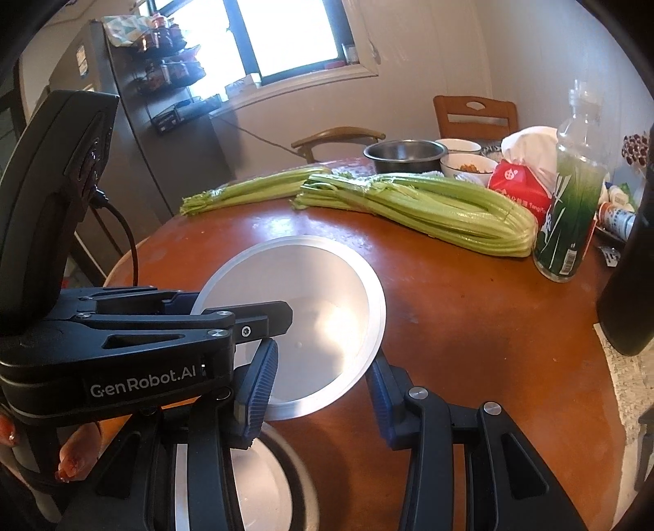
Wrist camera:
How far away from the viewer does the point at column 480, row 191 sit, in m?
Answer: 0.248 metres
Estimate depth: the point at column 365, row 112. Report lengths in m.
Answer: 1.054 metres
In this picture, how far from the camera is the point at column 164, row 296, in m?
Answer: 0.131 metres
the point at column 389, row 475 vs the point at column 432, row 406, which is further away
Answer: the point at column 389, row 475
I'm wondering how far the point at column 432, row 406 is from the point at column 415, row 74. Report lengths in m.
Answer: 1.368 metres
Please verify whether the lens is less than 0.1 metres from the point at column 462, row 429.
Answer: yep
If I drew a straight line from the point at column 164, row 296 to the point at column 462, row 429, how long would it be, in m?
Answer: 0.161 metres
